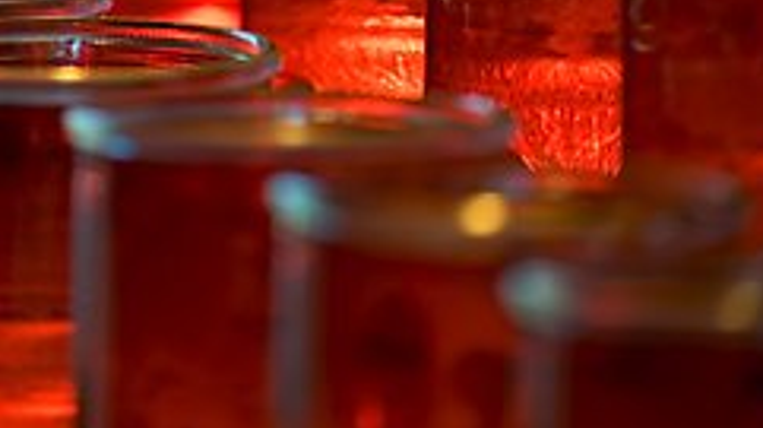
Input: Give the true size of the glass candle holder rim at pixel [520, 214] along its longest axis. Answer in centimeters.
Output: 6.5 centimeters
